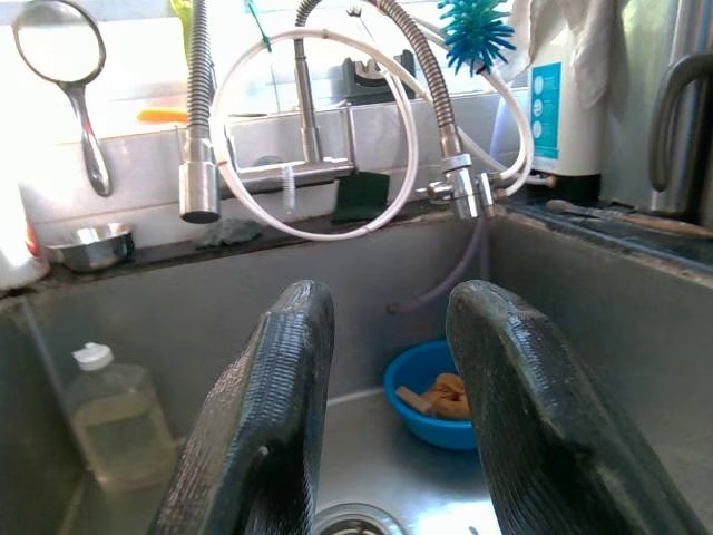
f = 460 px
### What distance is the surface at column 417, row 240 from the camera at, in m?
Approx. 0.536 m.

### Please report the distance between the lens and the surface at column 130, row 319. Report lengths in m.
Approx. 0.466 m.

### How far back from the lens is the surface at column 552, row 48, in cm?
Approx. 48.3 cm.

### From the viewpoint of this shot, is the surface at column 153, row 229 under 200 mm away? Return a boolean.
False

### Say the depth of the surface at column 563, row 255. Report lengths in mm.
Approx. 429 mm.

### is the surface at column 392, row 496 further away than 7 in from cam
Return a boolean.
True

